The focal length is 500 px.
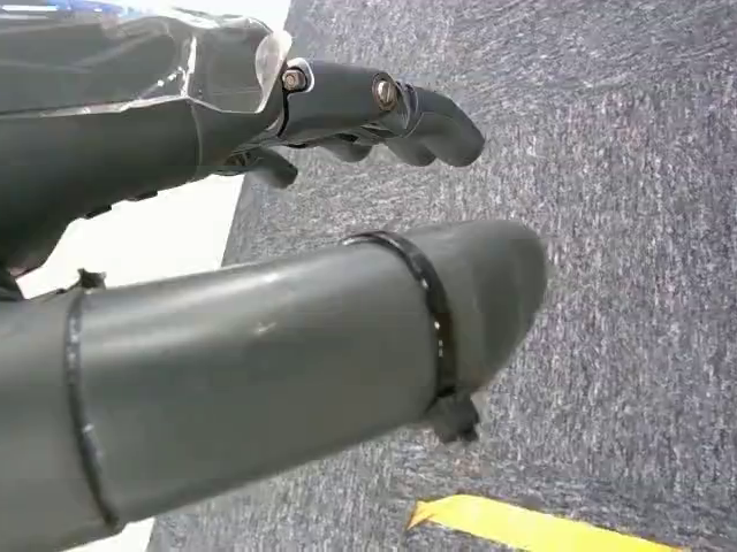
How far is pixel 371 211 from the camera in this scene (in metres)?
0.813

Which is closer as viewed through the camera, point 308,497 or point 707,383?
point 707,383

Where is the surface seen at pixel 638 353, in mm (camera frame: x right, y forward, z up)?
(276, 505, -79)

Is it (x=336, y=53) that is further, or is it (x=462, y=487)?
(x=336, y=53)

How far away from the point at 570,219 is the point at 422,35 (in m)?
0.447

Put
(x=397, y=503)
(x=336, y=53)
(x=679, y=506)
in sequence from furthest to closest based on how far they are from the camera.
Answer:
1. (x=336, y=53)
2. (x=397, y=503)
3. (x=679, y=506)

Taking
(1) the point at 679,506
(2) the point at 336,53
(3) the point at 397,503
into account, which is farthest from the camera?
(2) the point at 336,53

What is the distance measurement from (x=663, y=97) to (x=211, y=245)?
858 mm

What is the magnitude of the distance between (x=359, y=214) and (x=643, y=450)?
52.7cm

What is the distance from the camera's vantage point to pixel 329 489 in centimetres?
71.0

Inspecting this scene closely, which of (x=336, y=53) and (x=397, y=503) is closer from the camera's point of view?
(x=397, y=503)

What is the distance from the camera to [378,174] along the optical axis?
32.39 inches

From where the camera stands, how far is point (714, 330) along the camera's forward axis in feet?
1.534

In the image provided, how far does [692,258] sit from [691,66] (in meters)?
0.223

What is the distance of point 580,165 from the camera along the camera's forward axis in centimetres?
60.1

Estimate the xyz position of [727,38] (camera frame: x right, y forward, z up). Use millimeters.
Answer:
(385, 531, 256)

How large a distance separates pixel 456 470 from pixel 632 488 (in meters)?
0.195

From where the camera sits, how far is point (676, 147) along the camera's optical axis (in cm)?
53.5

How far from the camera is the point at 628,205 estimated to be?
0.553 meters

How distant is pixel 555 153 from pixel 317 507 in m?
0.590

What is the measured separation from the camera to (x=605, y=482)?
19.34 inches

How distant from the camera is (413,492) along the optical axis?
62.4 centimetres

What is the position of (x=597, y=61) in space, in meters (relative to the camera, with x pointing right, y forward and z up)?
(0.287, 0.622, 0.271)
